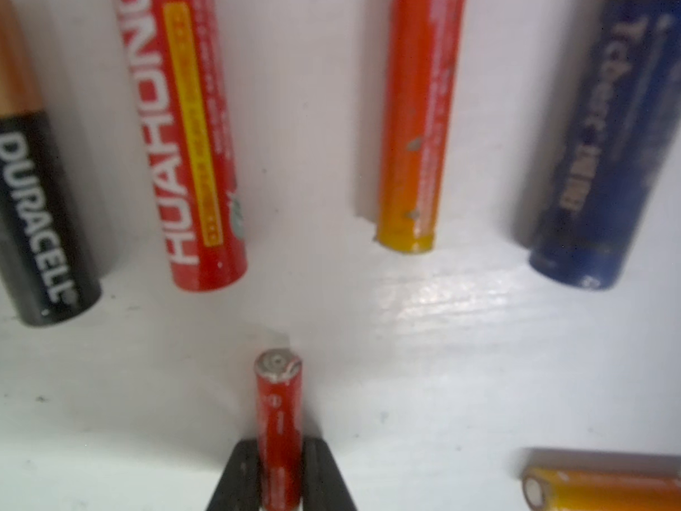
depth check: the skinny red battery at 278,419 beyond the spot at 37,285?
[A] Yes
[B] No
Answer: A
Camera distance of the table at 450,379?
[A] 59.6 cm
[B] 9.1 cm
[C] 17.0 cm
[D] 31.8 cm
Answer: B
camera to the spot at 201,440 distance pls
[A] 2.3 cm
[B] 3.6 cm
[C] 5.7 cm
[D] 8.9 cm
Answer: D
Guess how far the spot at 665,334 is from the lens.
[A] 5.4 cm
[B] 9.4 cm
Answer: B
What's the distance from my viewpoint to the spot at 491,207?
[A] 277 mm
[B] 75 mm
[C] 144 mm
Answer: B
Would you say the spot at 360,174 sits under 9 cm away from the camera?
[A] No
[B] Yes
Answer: B
